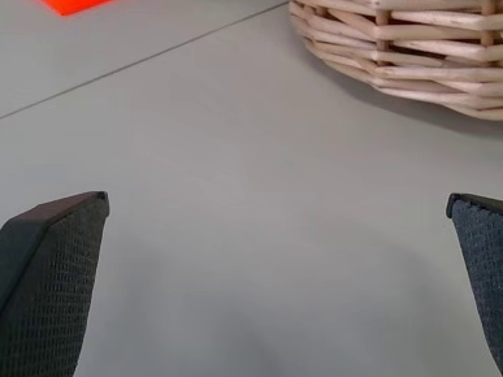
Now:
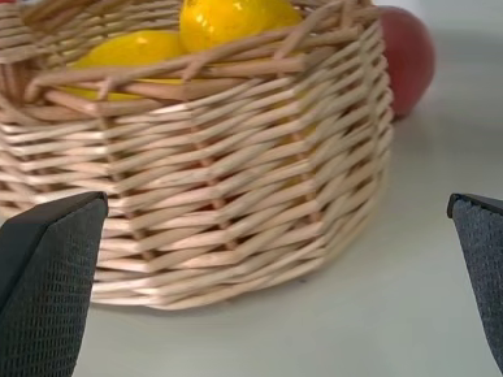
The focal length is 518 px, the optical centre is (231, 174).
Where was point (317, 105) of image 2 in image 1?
out of view
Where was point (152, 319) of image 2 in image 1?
[456, 125]
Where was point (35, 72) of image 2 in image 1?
out of view
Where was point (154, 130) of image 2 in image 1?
out of view
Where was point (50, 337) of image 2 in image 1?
on the gripper
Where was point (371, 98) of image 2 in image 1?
out of view
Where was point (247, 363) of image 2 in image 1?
out of view
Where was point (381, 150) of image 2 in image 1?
out of view
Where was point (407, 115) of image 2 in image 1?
out of view
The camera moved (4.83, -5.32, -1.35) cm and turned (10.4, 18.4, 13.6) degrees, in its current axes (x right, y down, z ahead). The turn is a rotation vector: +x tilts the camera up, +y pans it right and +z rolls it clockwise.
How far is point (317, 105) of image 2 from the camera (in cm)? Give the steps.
Same point in image 1: out of view, so can't triangulate
Depth by eye ≈ 18.9 cm
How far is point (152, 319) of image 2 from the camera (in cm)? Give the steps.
Same point in image 1: (456, 125)
Lens distortion: small
Without the rotation = (456, 125) rotated by (-10.4, -18.4, -13.6) degrees = (272, 191)
Shift in y = 191 − 319 = -128 px
Pixels from centre = 191 − 174 = 17 px
Depth = (focal length × move down − pixels from centre × move ahead) ÷ shift = (518 × (-5.32) − 17 × (-1.35)) ÷ (-128) = (-2755.76 − (-22.95)) ÷ (-128) = -2732.81 ÷ (-128) = 21.4 cm
